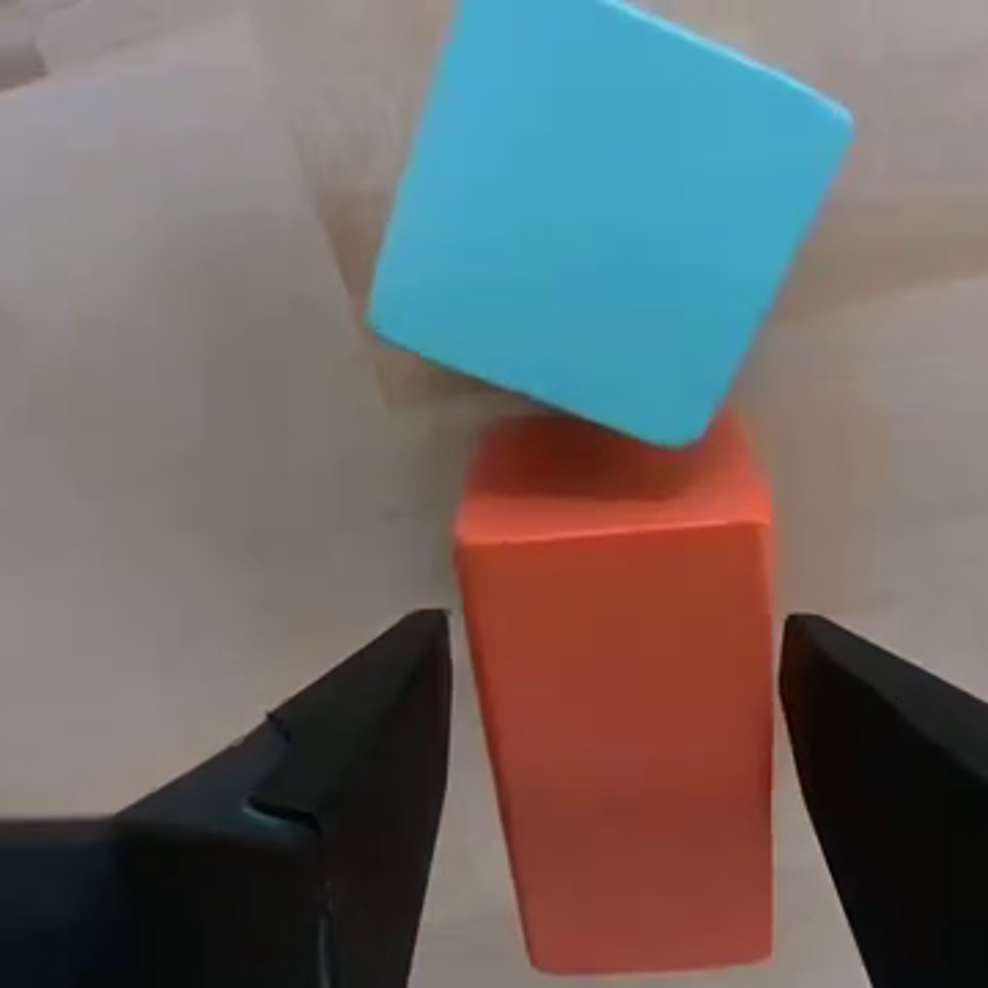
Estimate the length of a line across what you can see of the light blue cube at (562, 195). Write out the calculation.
Real span: about 2.9 cm
Endpoints: (415, 140), (782, 278)
Span in the image = sqrt((782 - 415)^2 + (278 - 140)^2) = 392 px
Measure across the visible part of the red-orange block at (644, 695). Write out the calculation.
Real span: about 2.8 cm
Endpoints: (481, 695), (769, 695)
Span in the image = 769 - 481 = 288 px
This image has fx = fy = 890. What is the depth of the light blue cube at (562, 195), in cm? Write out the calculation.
Distance from the camera = focal length * real span / span in the image = 890 * 2.9 / 392 = 6.6 cm
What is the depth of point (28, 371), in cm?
10.8
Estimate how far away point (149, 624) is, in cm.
12.5
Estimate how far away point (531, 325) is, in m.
0.069
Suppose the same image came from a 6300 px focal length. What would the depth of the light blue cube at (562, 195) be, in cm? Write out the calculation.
Distance from the camera = focal length * real span / span in the image = 6300 * 2.9 / 392 = 46.6 cm
